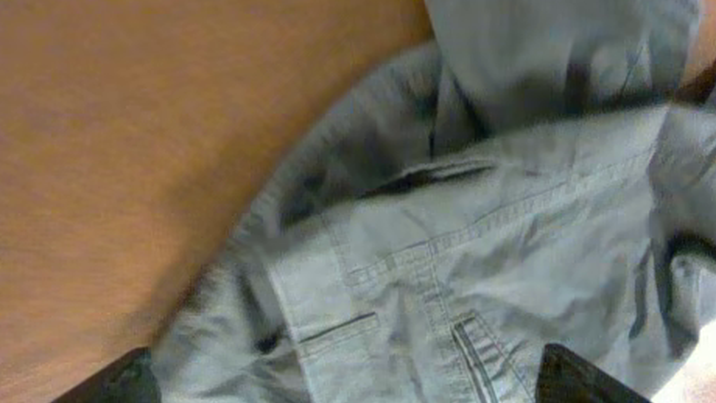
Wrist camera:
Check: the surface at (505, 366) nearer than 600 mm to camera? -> Yes
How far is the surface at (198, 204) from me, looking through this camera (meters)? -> Around 0.320 m.
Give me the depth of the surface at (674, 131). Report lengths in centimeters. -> 31.0 cm or so.
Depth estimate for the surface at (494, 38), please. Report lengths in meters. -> The depth is 0.337 m.
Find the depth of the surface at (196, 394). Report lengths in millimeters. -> Its depth is about 295 mm.
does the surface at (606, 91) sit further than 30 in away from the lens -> No
